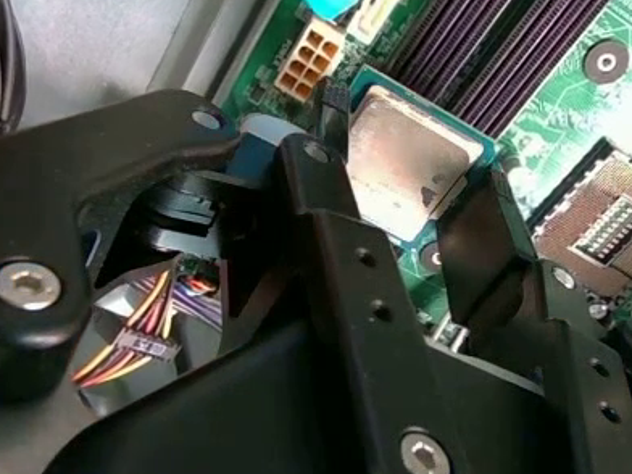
**depth of the spot at pixel [37, 334]
Tell me briefly.**
Depth: 64 mm.

**How far back from the lens is the spot at pixel [589, 203]? Tell me briefly.**
Close to 183 mm.

**At what distance from the camera does the spot at pixel [544, 144] appear? Tell me briefly.**
Depth: 175 mm.

